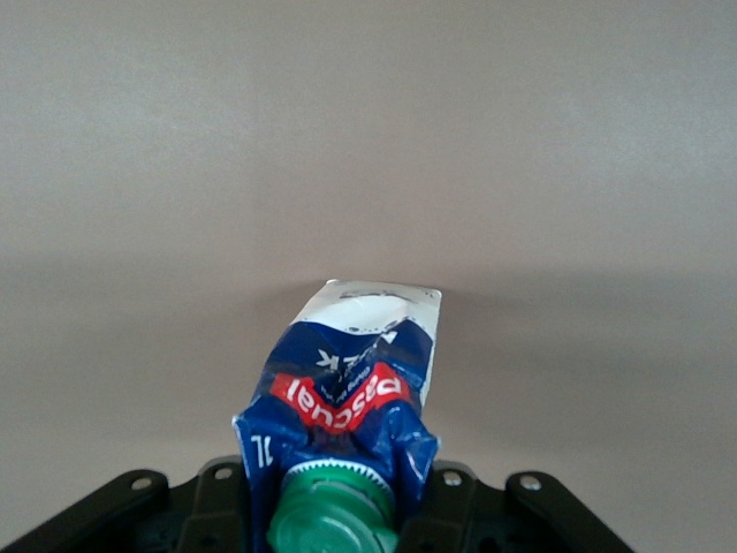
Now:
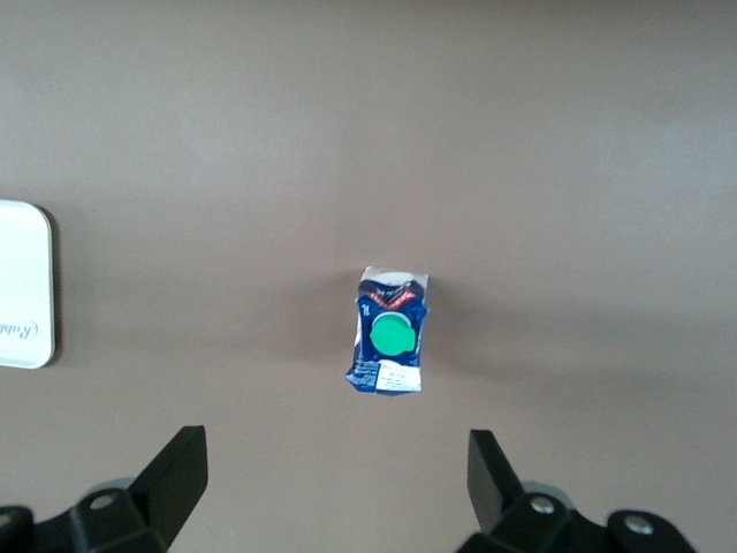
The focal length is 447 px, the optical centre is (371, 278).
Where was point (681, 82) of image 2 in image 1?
out of view
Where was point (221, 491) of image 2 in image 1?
out of view
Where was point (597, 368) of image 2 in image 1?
[695, 399]
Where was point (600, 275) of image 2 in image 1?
[706, 248]
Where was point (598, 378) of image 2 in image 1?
[696, 415]
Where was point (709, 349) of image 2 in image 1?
out of view
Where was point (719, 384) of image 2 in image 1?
out of view
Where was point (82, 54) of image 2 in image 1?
out of view
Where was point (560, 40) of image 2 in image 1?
out of view
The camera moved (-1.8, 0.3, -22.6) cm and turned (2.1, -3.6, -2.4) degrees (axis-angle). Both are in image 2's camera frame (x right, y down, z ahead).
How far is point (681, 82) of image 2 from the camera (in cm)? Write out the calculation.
In image 1: out of view, so can't triangulate
Estimated depth ≈ 47.5 cm
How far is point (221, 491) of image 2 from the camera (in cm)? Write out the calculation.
In image 1: out of view, so can't triangulate
Estimated depth ≈ 60.8 cm
